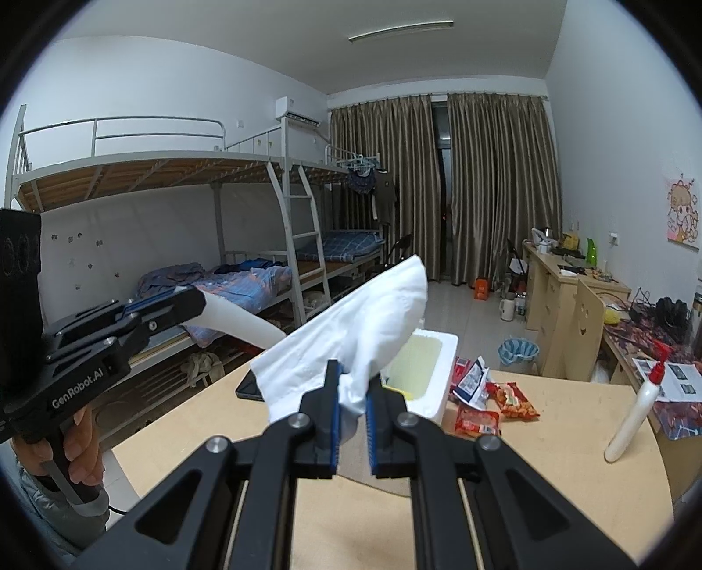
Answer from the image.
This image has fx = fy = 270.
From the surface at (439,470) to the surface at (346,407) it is 5 cm.
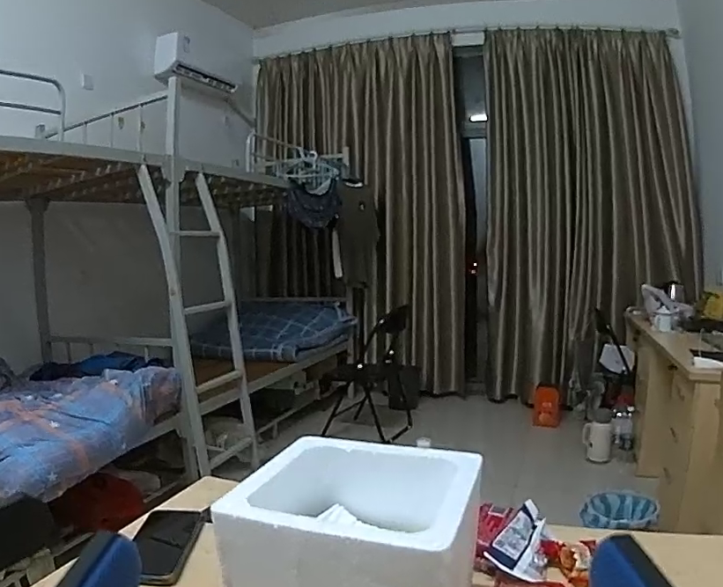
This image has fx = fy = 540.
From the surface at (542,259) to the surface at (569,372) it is 78 cm.
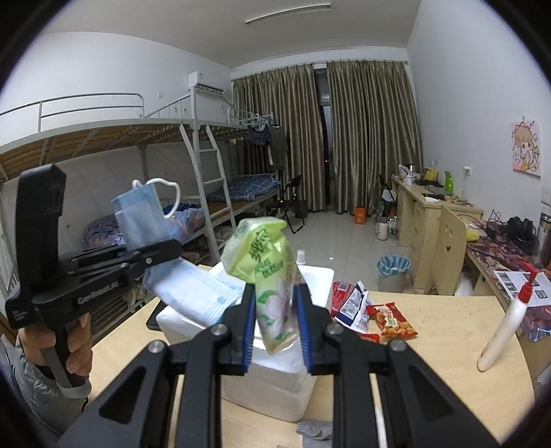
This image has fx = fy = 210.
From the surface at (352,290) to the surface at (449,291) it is 66 cm.
